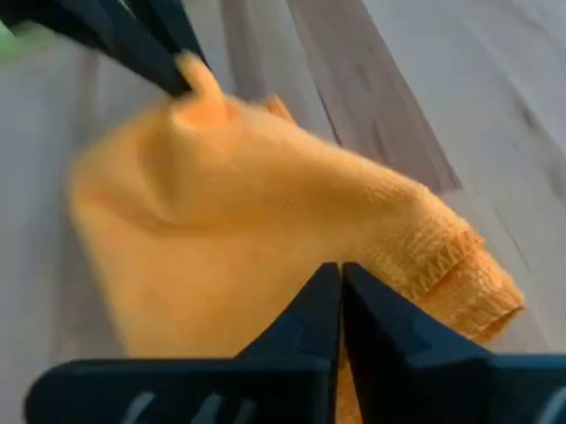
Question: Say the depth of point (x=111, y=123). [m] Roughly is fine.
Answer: about 0.23 meters

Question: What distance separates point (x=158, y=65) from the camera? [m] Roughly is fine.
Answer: about 0.14 meters

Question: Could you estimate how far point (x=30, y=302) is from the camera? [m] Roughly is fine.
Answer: about 0.18 meters

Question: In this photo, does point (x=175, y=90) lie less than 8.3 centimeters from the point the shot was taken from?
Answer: no

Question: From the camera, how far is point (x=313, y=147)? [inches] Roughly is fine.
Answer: about 5 inches

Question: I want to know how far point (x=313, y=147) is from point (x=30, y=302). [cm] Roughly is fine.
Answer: about 15 centimeters

